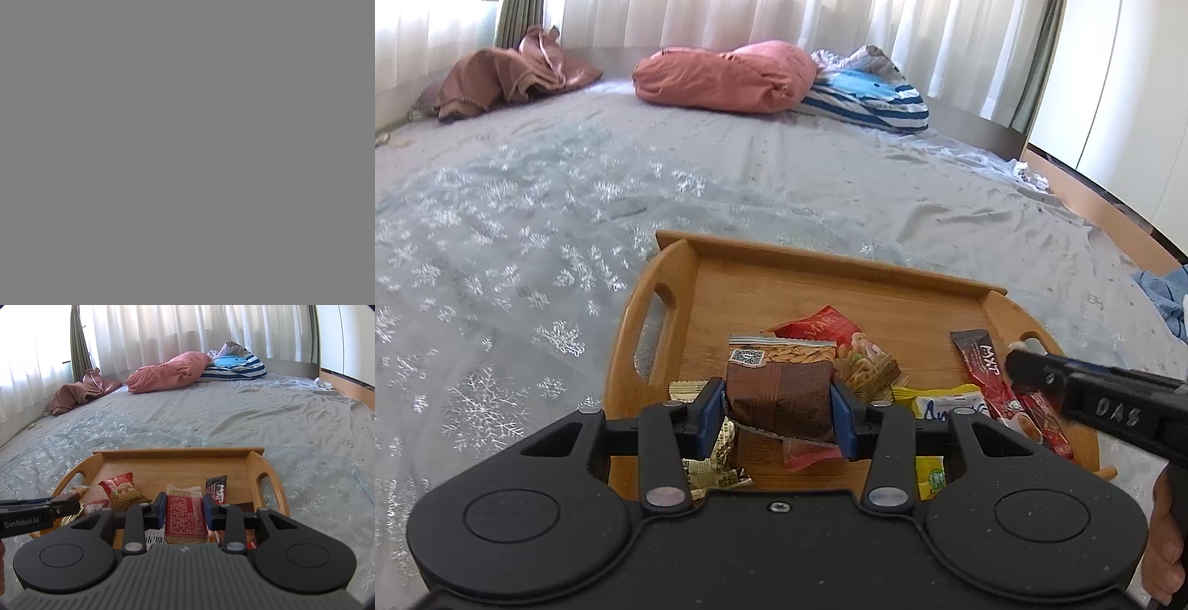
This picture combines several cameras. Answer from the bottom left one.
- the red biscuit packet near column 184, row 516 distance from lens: 0.12 meters
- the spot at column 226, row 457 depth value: 0.33 meters
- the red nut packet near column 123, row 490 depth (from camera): 0.23 meters
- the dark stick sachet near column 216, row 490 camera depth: 0.25 meters
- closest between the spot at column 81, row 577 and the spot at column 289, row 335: the spot at column 81, row 577
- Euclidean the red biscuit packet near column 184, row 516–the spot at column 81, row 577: 0.09 meters
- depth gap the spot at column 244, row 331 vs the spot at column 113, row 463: 0.82 meters
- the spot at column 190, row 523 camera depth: 0.12 meters
